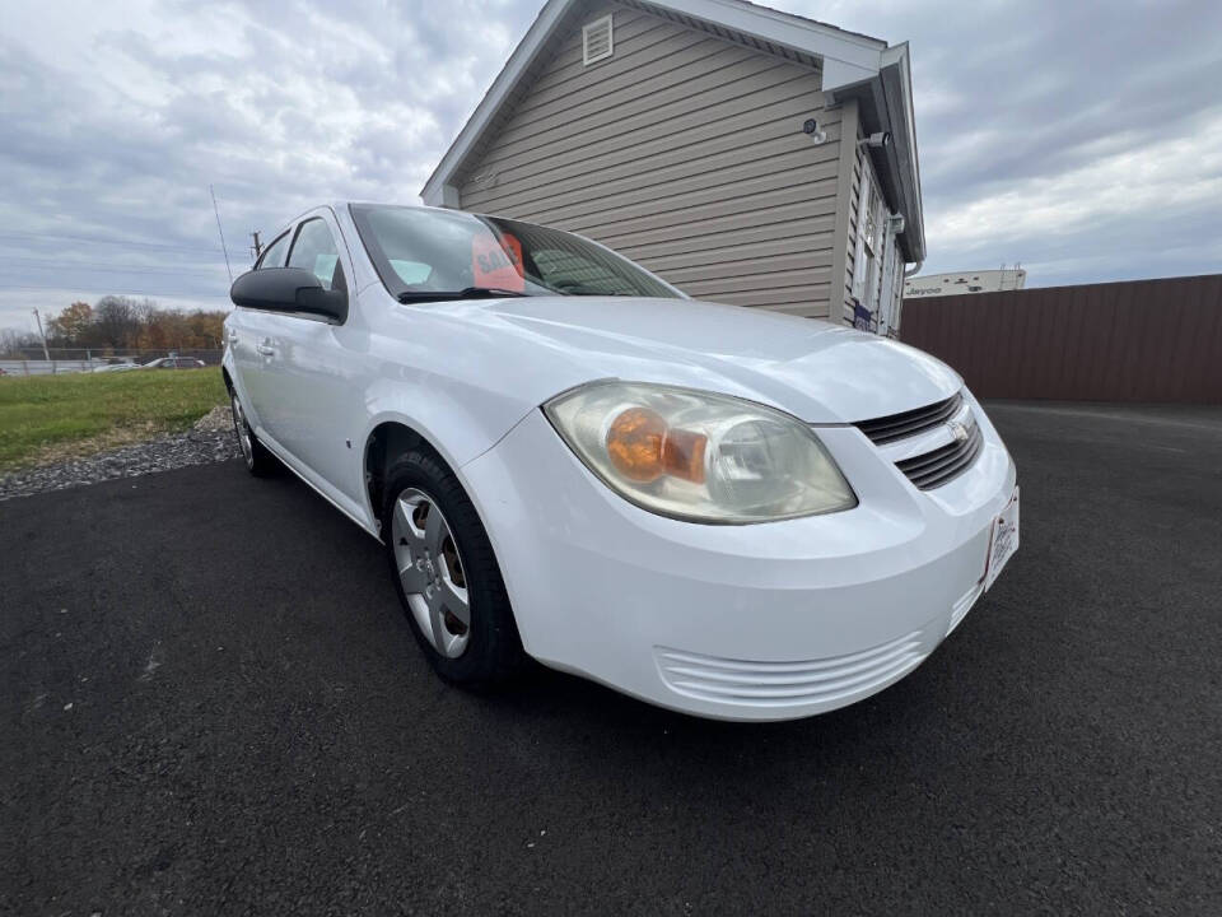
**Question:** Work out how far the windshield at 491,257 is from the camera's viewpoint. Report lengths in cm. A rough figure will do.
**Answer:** 192 cm.

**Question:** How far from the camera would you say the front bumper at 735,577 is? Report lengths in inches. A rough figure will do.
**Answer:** 39 in.

